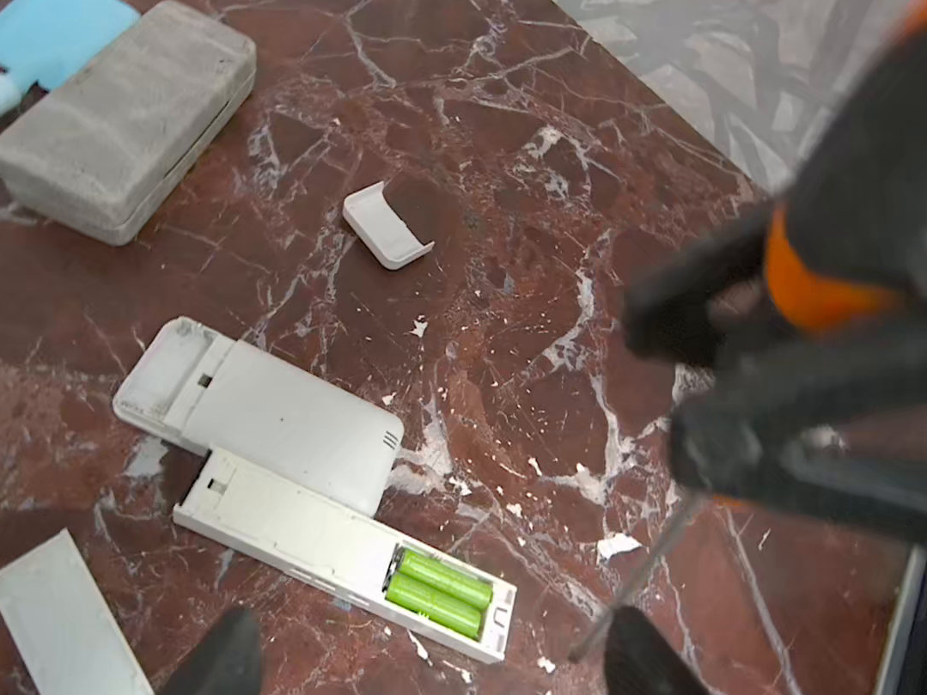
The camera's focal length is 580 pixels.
On the screen, which way vertically is the small white cover at <387, 225> from the slim white remote control? Up or down?

up

The flat white cover strip doesn't move, so does the small white cover at <387, 225> have to travel farther from the camera or closer to the camera to get to it?

closer

When the slim white remote control is moved to the flat white cover strip, does it go right or left in the photo?

left

